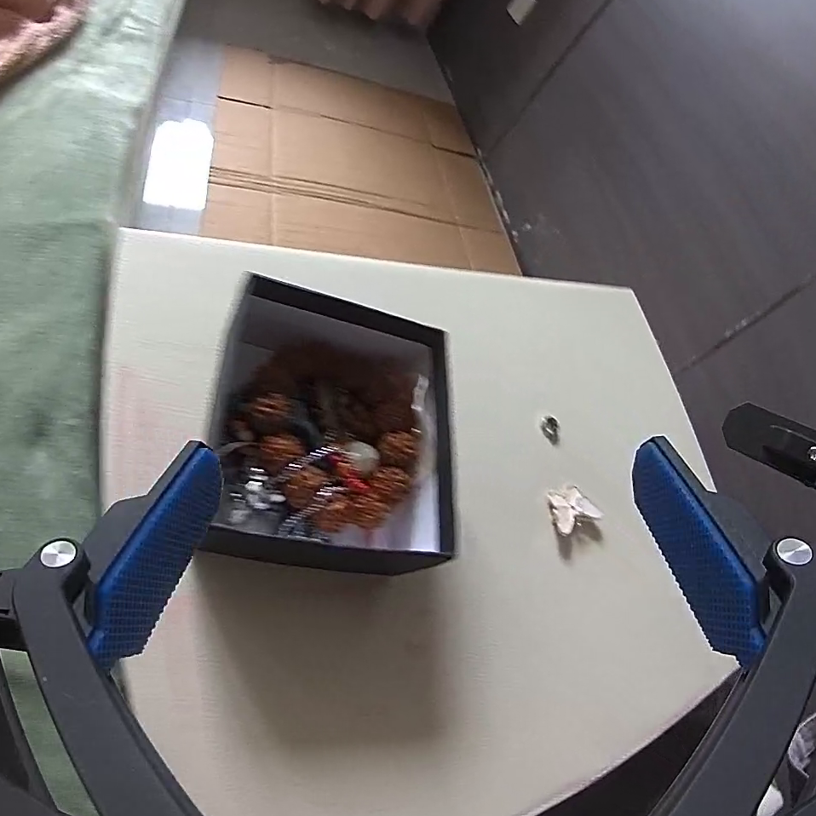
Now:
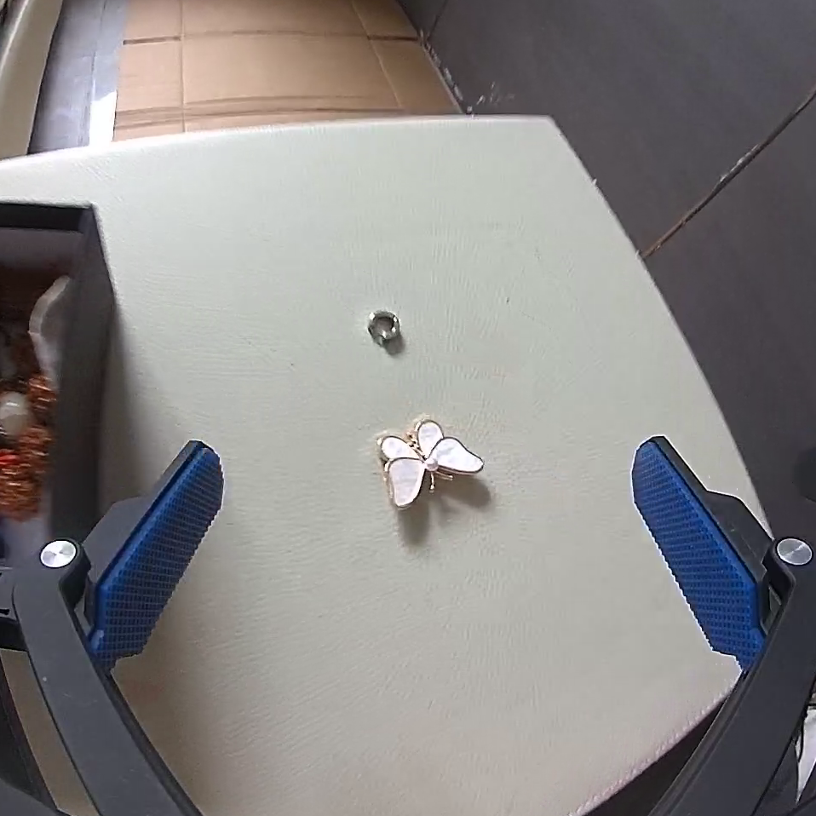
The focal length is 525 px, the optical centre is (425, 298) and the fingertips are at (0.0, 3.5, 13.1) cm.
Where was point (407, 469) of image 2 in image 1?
[566, 513]
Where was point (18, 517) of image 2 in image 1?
[361, 529]
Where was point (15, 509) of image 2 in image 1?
[370, 523]
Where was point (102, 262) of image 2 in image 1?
[444, 370]
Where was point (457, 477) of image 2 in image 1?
[587, 521]
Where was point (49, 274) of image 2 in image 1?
[370, 362]
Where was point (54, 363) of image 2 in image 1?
[430, 431]
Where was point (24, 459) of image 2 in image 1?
[379, 489]
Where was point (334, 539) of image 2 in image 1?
[525, 554]
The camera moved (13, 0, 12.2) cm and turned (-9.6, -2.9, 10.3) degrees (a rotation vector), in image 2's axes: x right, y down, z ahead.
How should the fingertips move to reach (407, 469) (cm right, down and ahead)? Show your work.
Same point in image 1: (566, 513)
Lens distortion: too large to triangulate
Depth ≈ 19.6 cm
Right of the camera ≈ -0.7 cm
Down from the camera ≈ 6.7 cm
From the fingertips = (right, down, depth) - fingertips = (-0.7, 6.7, 19.6) - (0.0, 3.5, 13.1) = (-0.7, 3.2, 6.5) cm
Would the fingertips close on that exact spot? no
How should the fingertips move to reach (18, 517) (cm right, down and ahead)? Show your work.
Same point in image 1: (361, 529)
Lens distortion: too large to triangulate
Depth ≈ 11.7 cm
Right of the camera ≈ -12.9 cm
Down from the camera ≈ 6.9 cm
From the fingertips = (right, down, depth) - fingertips = (-12.9, 6.9, 11.7) - (0.0, 3.5, 13.1) = (-12.9, 3.4, -1.4) cm
Would the fingertips close on that exact spot? no
